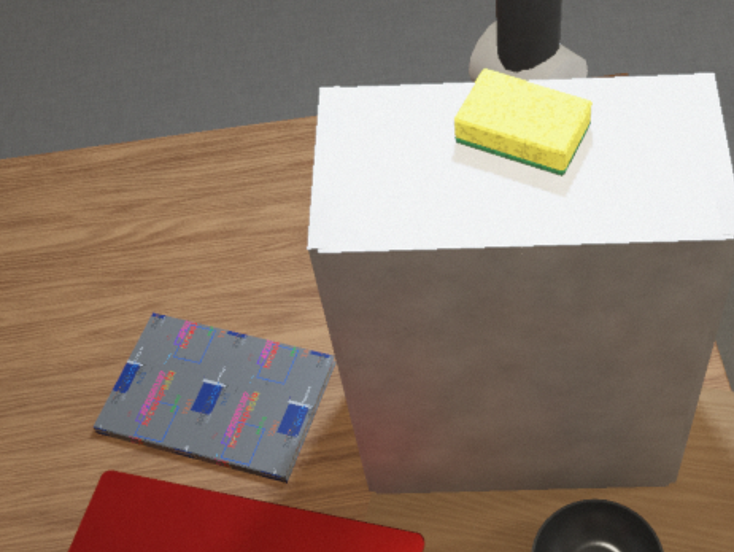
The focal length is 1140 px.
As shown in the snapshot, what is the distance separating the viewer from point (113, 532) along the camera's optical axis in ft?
3.963

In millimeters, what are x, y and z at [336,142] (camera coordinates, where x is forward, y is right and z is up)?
(919, -24, 107)

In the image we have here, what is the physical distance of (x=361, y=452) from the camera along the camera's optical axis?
1.139 metres

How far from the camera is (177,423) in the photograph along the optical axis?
127.2cm

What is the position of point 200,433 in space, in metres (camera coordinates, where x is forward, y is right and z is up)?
(1.262, -0.180, -0.172)

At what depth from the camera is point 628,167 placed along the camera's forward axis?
87.3 centimetres

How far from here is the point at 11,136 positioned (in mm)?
2808

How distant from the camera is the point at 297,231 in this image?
1427mm

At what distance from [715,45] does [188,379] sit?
1.916 meters

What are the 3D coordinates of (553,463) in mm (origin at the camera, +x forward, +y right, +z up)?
(1141, 189, -190)

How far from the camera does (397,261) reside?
864mm

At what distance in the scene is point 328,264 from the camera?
87.0cm

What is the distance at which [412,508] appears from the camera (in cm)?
119.8
